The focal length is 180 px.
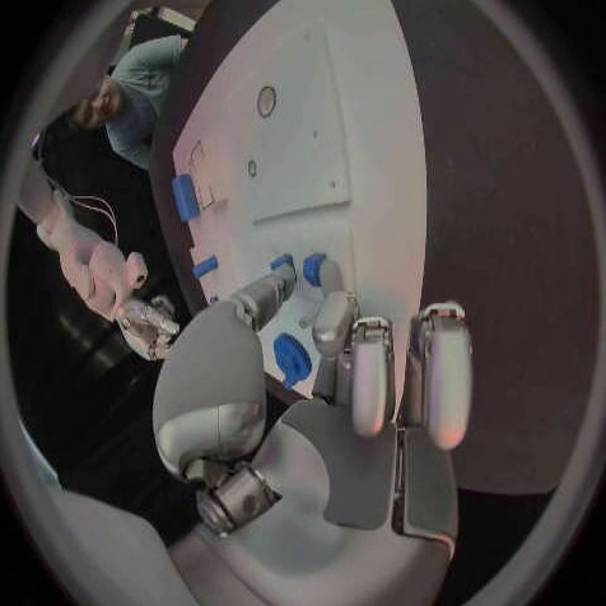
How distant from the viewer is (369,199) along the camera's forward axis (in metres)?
0.102

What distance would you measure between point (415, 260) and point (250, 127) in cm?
16.2

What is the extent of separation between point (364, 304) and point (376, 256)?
0.033m

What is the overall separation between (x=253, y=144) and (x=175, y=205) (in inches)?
11.24

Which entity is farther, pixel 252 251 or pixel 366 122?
pixel 252 251

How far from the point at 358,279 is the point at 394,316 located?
0.119 ft

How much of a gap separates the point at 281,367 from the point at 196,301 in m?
0.309

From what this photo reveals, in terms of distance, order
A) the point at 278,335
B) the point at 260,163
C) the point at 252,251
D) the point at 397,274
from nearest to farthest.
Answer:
1. the point at 397,274
2. the point at 260,163
3. the point at 252,251
4. the point at 278,335

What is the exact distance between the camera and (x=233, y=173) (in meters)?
0.156

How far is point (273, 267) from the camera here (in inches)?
5.81

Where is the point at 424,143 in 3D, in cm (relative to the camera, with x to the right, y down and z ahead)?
(7.1, -7.5, 6.9)

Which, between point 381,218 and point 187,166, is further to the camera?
point 187,166

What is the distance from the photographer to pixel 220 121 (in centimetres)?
13.6

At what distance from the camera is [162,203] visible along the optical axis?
13.19 inches

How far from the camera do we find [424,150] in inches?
2.79

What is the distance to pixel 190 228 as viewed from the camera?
267mm

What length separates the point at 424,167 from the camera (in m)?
0.075

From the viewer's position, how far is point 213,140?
14.9cm

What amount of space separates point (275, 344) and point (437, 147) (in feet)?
0.703

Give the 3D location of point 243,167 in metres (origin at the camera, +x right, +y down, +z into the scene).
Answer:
(-0.058, -0.106, 0.144)

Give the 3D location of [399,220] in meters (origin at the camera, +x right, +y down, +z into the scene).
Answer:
(0.062, -0.042, 0.097)

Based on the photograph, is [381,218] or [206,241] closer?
[381,218]

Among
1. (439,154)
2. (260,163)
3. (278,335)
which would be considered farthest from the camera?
(278,335)
